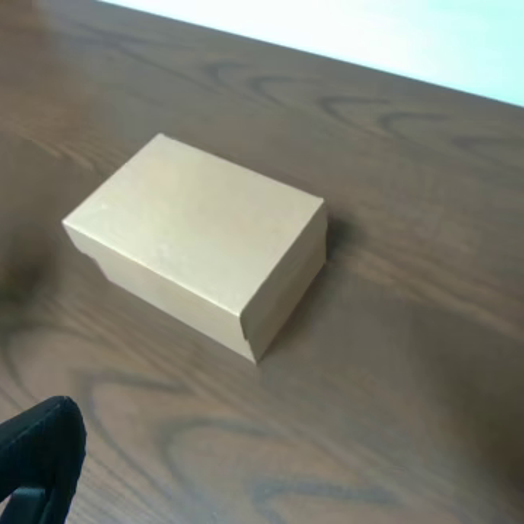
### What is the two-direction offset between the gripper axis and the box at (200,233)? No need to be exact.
4 inches to the left, 3 inches down

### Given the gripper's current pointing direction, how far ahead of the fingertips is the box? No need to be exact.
12 inches

